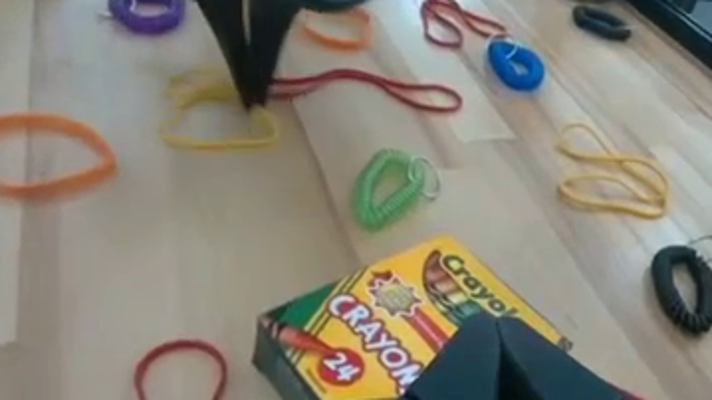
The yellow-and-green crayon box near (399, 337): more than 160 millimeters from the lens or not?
Yes.
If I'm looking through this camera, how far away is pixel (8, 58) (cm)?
39.3 centimeters.
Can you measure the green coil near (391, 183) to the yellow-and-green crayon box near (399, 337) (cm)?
13.1 centimeters.
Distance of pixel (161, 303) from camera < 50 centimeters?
Yes.
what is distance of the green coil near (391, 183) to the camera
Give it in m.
0.354 meters.
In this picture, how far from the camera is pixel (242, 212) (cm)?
32.1 centimeters.
